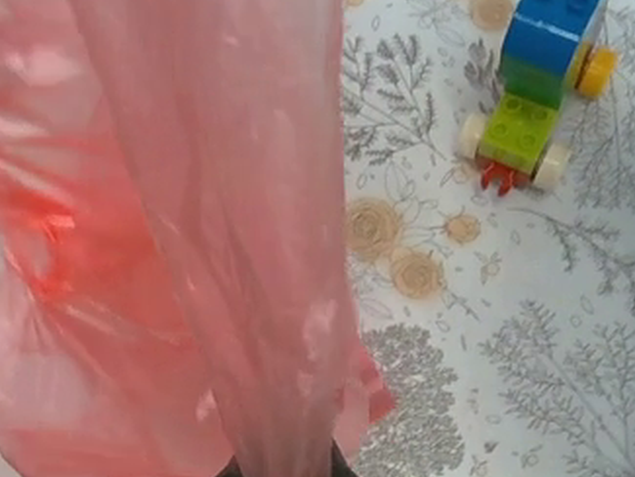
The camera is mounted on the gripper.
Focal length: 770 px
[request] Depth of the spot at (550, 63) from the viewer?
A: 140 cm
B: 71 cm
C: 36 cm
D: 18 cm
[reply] C: 36 cm
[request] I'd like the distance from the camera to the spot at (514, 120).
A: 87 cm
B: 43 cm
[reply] B: 43 cm
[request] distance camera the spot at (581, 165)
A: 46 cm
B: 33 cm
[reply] A: 46 cm
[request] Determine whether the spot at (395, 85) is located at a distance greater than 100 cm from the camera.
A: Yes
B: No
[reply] B: No
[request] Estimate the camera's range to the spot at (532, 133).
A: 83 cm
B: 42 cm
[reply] B: 42 cm
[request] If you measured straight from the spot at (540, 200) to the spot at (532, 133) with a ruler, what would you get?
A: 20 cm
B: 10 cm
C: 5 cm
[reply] C: 5 cm
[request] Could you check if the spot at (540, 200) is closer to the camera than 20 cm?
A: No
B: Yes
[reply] A: No
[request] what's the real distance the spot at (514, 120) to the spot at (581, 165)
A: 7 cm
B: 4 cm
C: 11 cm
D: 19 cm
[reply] A: 7 cm
